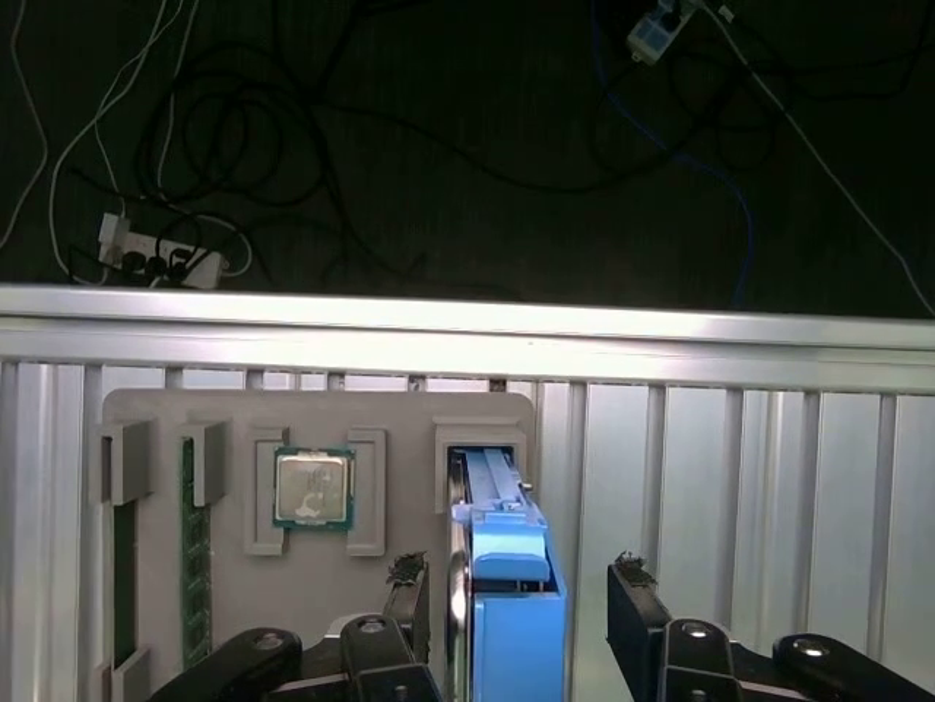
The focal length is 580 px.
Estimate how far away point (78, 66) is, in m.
1.076
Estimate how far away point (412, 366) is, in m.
0.281
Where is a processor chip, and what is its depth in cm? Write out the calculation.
Pixel: (314, 487)
Endpoints: (273, 487), (352, 489)
Size in pixels = sqrt((352 - 273)**2 + (489 - 487)**2) = 79 px
Real size ~ 3.6 cm
Depth = focal length * real size / size in pixels = 580 * 3.6 / 79 = 26.4 cm
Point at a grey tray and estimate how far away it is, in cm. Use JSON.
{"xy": [396, 417], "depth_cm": 27.4}
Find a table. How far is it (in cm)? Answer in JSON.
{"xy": [731, 484], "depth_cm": 28.7}
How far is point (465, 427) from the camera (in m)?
0.259
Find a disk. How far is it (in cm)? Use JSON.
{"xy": [512, 622], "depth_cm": 12.6}
